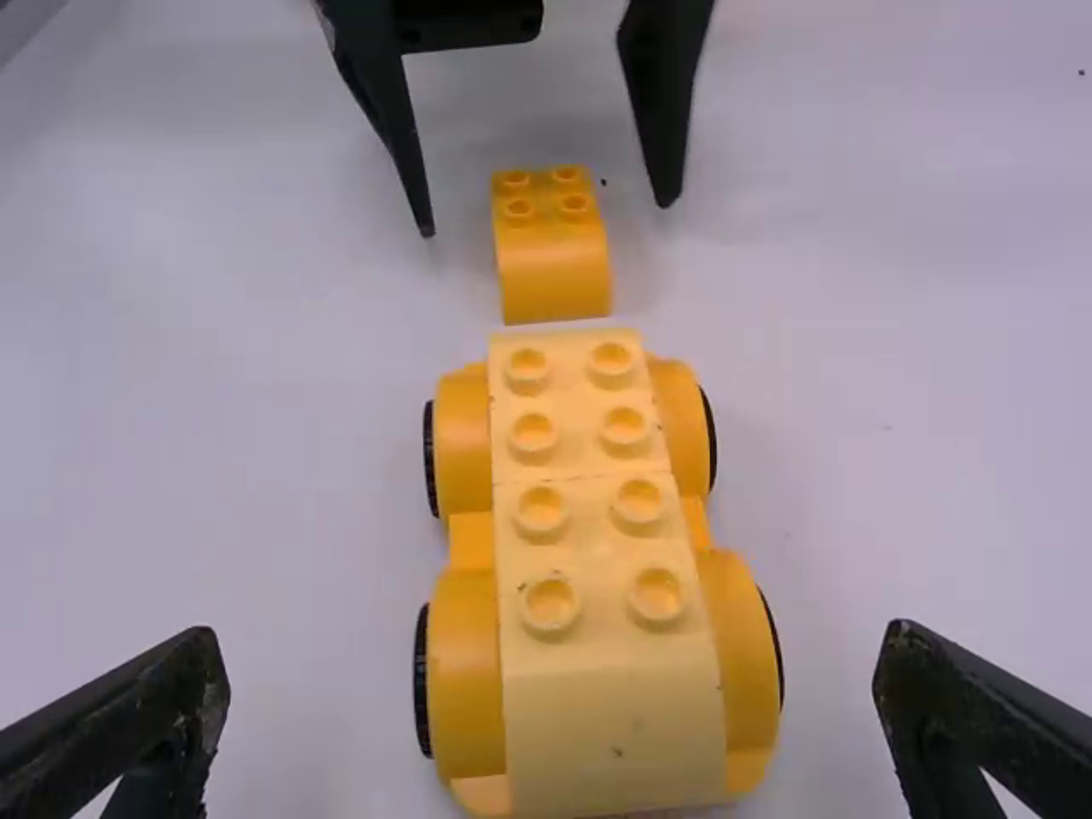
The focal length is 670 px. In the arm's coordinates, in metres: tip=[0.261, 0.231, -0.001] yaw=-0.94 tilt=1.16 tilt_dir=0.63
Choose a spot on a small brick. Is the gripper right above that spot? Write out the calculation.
Small brick: pixel (550, 248)
Spot straight below the gripper: (553, 668)
Offset right in the picture ~ -0.001 m
Offset up in the picture ~ 0.123 m
Picture right, in the arm's axes = (cos(yaw), sin(yaw)) = (cos(-0.94), sin(-0.94)) = (0.590, -0.808)
Picture up, in the arm's axes = (-sin(yaw), cos(yaw)) = (0.808, 0.590)
Move = offset right * picture right + offset up * picture up = -0.001 * (0.590, -0.808) + 0.123 * (0.808, 0.590) = (0.099, 0.073) m
New position = tip + move = (0.261, 0.231) + (0.099, 0.073) = (0.360, 0.304) m
Length of the move = sqrt(0.099**2 + 0.073**2) = 0.123 m
Lined up (within 0.02 m)? 0.123 >= 0.02, so no
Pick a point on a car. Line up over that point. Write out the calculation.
Car: pixel (598, 582)
Spot straight below the gripper: (553, 668)
Offset right in the picture ~ 0.007 m
Offset up in the picture ~ 0.013 m
Picture right, in the arm's axes = (cos(yaw), sin(yaw)) = (cos(-0.94), sin(-0.94)) = (0.590, -0.808)
Picture up, in the arm's axes = (-sin(yaw), cos(yaw)) = (0.808, 0.590)
Move = offset right * picture right + offset up * picture up = 0.007 * (0.590, -0.808) + 0.013 * (0.808, 0.590) = (0.015, 0.002) m
New position = tip + move = (0.261, 0.231) + (0.015, 0.002) = (0.276, 0.233) m
Length of the move = sqrt(0.015**2 + 0.002**2) = 0.015 m
Lined up already (within 0.02 m)? 0.015 < 0.02, so yes
